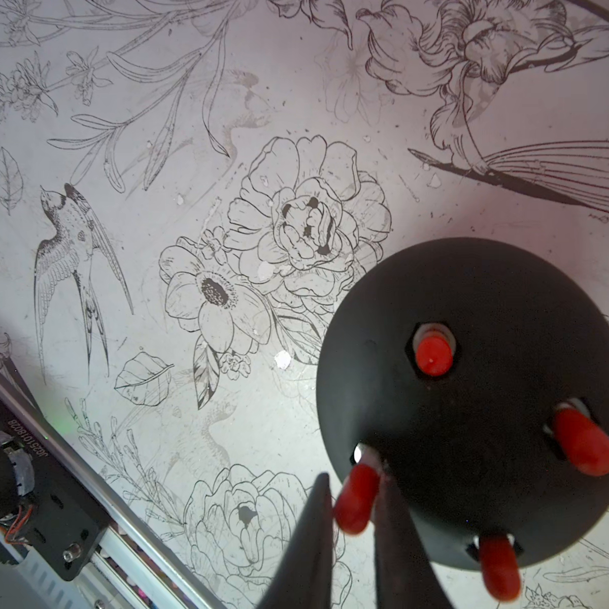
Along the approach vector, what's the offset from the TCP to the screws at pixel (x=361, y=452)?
roughly 1.0 cm
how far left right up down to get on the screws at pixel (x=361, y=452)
right by 0.2 cm / up by 0.4 cm
